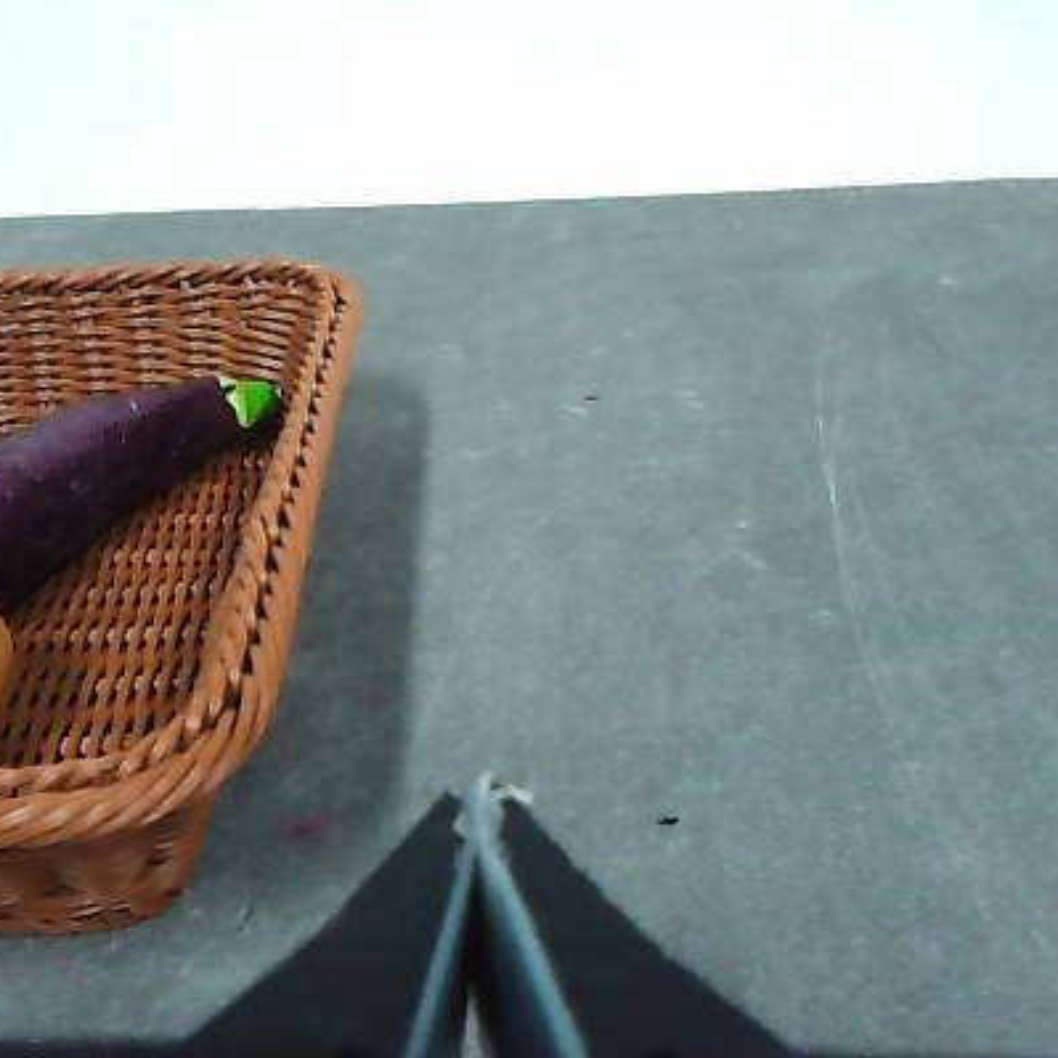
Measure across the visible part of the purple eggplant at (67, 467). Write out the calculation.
True span ≈ 3.7 cm
Edges: (35, 423), (110, 526)
Apparent span = √((110 - 35)² + (526 - 423)²) = 127 px
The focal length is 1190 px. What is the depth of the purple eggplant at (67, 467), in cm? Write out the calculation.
Depth = focal length · true span / apparent span = 1190 · 3.7 / 127 = 34.7 cm
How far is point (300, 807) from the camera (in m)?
0.30
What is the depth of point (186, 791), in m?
0.22
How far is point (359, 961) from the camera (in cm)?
8.9
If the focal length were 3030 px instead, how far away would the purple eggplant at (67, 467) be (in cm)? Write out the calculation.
Depth = focal length · true span / apparent span = 3030 · 3.7 / 127 = 88.3 cm
